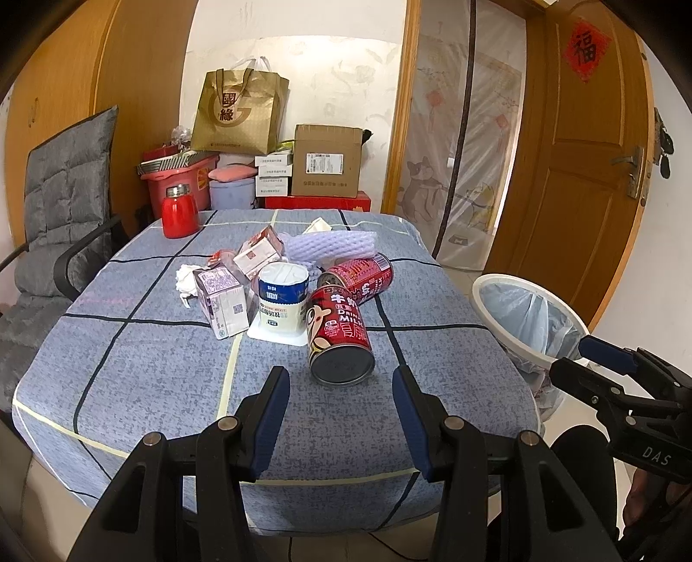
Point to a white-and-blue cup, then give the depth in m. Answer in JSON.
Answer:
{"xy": [283, 301], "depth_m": 0.232}

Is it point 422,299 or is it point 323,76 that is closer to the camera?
point 422,299

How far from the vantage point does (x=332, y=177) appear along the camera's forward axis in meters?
0.871

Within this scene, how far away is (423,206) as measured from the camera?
4.554 feet

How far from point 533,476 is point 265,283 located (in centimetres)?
22.5

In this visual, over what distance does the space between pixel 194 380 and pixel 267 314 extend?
3.63 inches

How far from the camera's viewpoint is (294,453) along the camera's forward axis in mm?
162

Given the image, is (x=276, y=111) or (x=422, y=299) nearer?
(x=422, y=299)

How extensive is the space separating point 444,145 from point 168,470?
155.1 centimetres

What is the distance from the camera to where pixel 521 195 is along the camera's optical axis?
1155 millimetres

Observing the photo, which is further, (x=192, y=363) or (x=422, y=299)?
(x=422, y=299)

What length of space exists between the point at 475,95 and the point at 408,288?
142.5 cm

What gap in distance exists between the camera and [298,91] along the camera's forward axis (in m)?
0.803

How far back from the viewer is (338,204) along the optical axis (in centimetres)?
92.8

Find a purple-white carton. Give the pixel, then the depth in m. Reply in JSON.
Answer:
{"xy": [221, 301], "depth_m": 0.224}

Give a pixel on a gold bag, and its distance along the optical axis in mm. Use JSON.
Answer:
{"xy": [240, 113], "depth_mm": 650}

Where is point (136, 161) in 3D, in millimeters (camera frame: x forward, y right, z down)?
(607, -711, -486)

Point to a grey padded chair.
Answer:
(56, 208)

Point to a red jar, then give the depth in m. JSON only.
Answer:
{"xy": [180, 212], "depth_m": 0.429}

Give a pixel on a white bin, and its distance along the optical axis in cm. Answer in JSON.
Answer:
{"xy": [528, 320], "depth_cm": 43.1}

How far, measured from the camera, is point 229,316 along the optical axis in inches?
9.34

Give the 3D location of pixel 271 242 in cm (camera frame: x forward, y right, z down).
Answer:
(30.5, -8.6, -7.2)

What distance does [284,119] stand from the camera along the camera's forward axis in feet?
2.849
